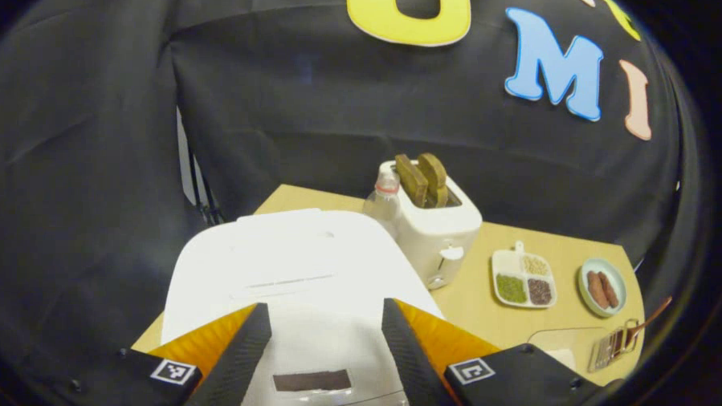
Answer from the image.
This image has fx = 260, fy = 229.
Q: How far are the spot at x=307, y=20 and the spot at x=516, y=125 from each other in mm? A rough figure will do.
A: 591 mm
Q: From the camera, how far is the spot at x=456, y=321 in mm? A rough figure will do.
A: 382 mm
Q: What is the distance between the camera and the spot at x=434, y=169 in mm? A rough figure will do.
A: 408 mm
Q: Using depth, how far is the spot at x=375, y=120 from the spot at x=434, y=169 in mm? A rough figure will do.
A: 259 mm
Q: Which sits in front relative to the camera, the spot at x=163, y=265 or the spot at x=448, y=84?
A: The spot at x=448, y=84
